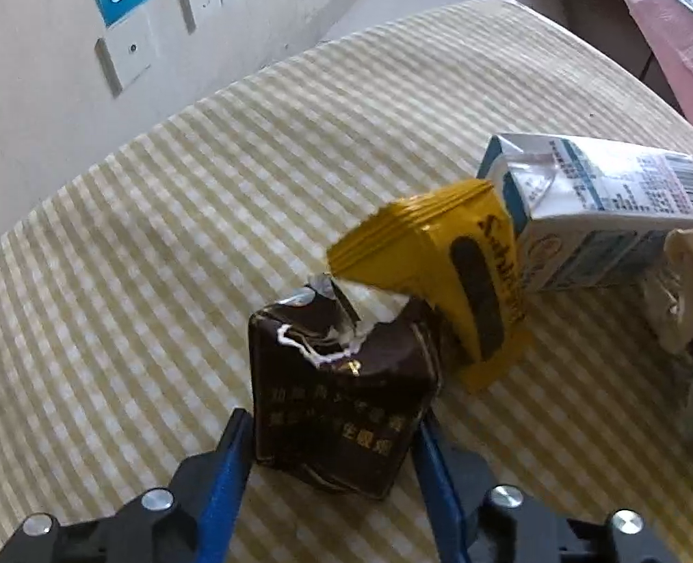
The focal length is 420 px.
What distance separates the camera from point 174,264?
15.9 centimetres

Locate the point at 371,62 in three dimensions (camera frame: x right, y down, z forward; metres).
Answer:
(0.015, -0.130, 0.227)

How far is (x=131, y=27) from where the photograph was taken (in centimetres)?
41.7

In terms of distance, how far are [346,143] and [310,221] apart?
49mm

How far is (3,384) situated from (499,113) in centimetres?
27.7

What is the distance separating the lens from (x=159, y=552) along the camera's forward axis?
60 mm

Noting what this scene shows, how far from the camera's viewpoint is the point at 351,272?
113 millimetres

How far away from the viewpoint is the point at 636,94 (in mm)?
242

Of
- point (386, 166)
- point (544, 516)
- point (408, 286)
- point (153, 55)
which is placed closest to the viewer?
point (544, 516)

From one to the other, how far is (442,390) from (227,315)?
0.08 metres

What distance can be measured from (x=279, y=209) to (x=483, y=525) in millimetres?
140

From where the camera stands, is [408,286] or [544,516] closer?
[544,516]

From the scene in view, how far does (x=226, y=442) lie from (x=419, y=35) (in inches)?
10.44

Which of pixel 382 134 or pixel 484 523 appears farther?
pixel 382 134

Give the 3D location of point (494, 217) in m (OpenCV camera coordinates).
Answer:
(0.039, -0.017, 0.107)

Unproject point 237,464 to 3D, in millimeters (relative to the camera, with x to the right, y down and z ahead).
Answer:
(-27, 45, 95)

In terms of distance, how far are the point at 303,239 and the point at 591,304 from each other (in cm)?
12.3

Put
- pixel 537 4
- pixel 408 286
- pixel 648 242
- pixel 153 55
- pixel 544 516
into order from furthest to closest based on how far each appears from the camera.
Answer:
pixel 537 4 > pixel 153 55 > pixel 648 242 > pixel 408 286 > pixel 544 516

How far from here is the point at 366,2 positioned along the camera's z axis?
1.15 meters

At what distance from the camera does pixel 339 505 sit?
4.71 inches

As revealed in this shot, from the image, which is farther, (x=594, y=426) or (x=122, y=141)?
(x=122, y=141)

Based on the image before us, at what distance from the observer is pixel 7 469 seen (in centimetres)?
11.4

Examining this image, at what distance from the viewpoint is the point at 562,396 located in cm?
13.7
